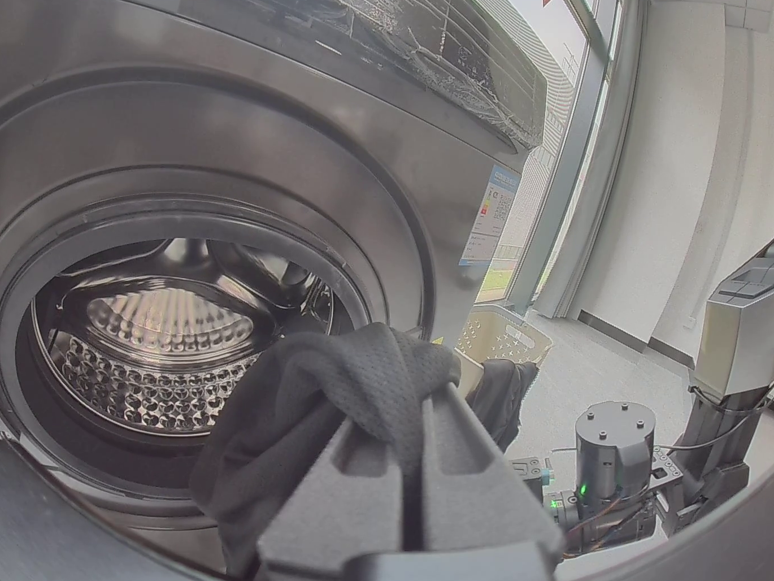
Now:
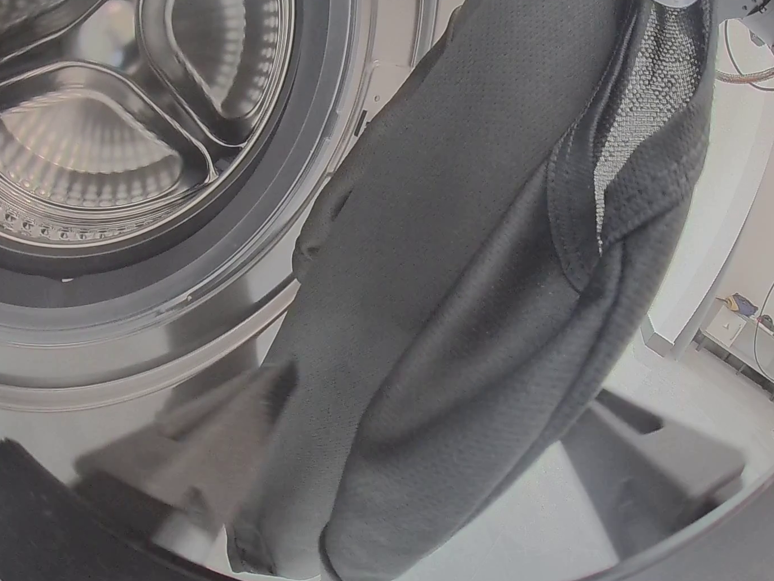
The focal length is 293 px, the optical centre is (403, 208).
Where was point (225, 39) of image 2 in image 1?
hidden
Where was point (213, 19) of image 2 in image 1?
hidden
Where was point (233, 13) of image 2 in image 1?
hidden
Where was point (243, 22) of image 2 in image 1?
hidden
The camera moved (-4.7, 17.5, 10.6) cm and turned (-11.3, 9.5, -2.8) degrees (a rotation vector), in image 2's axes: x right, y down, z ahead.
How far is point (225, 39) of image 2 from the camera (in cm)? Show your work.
In image 1: hidden, so can't triangulate
Depth by eye ≈ 34.4 cm
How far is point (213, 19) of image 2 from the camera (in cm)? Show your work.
In image 1: hidden, so can't triangulate
Depth by eye ≈ 31.4 cm
